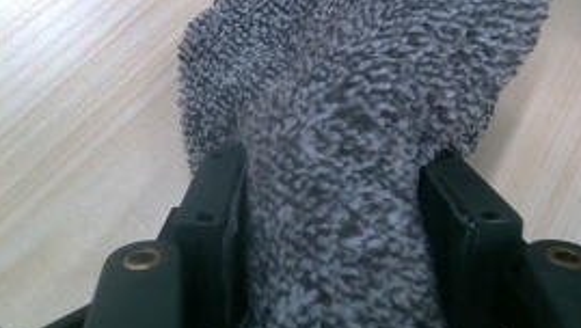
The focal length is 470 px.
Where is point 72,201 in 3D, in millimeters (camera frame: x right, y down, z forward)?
(-60, 10, 127)

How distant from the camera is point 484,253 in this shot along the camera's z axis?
70mm

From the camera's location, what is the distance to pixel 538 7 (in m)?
0.09

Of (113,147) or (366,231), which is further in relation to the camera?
(113,147)

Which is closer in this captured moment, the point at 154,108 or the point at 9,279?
the point at 9,279

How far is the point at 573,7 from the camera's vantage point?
16.5 centimetres

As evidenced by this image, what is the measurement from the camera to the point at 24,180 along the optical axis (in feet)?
0.42

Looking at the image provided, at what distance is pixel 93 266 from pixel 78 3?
93mm

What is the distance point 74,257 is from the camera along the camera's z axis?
12.0cm

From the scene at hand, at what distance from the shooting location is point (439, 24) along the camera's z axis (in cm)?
9.1

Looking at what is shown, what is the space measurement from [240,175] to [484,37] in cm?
5.5

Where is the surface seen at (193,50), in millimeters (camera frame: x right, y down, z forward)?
(-26, -30, 124)

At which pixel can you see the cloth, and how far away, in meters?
(366, 108), 0.084 meters

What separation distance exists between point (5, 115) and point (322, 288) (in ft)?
0.39

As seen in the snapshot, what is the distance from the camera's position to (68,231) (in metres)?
0.12

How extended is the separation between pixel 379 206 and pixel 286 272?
1.9 cm

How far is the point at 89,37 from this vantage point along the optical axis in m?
0.15

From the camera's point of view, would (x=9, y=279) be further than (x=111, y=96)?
No
